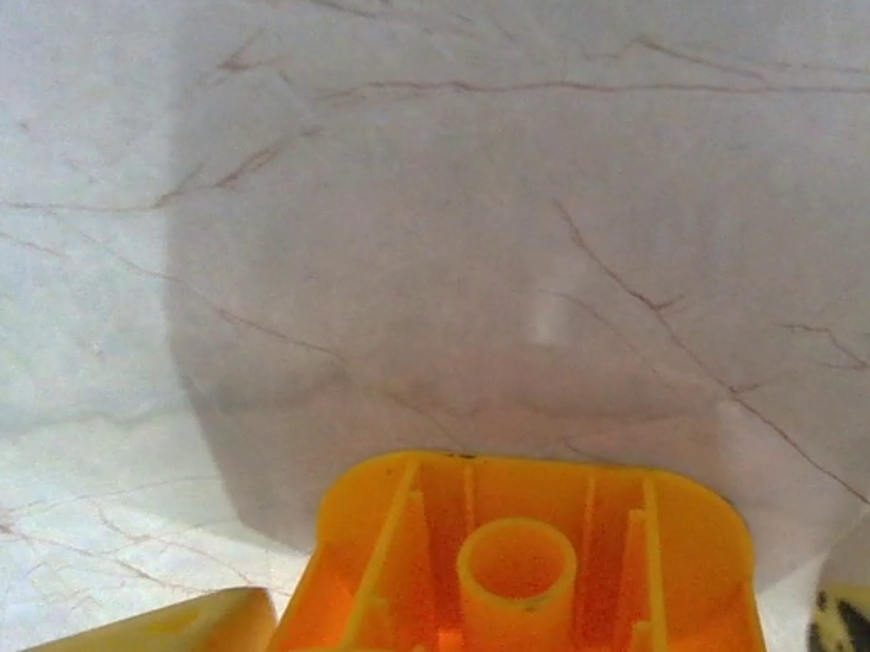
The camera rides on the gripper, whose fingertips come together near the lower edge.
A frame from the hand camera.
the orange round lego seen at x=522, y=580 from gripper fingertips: 16 millimetres
